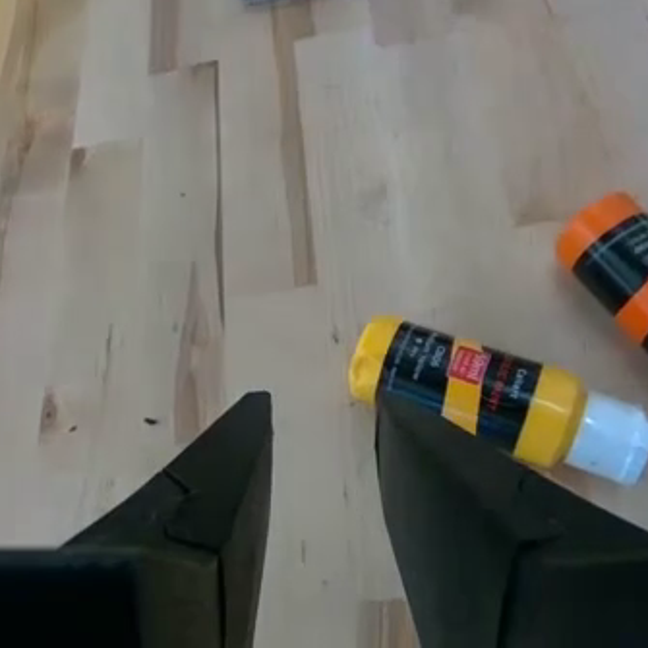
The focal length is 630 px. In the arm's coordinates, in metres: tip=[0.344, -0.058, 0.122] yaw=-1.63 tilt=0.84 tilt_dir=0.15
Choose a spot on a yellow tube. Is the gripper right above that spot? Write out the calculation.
Yellow tube: at (509, 399)
Spot straight below the gripper: (382, 523)
Offset right in the image ≈ 0.047 m
Offset up in the image ≈ 0.034 m
Image right, in the arm's axes = (cos(yaw), sin(yaw)) = (cos(-1.63), sin(-1.63)) = (-0.059, -0.998)
Image up, in the arm's axes = (-sin(yaw), cos(yaw)) = (0.998, -0.059)
Move = offset right × image right + offset up × image up = 0.047 × (-0.059, -0.998) + 0.034 × (0.998, -0.059) = (0.031, -0.049) m
Goal = tip + move = (0.344, -0.058) + (0.031, -0.049) = (0.375, -0.107) m
Length of the move = √(0.031² + (-0.049)²) = 0.058 m
Lined up (within 0.02 m)? 0.058 ≥ 0.02, so no
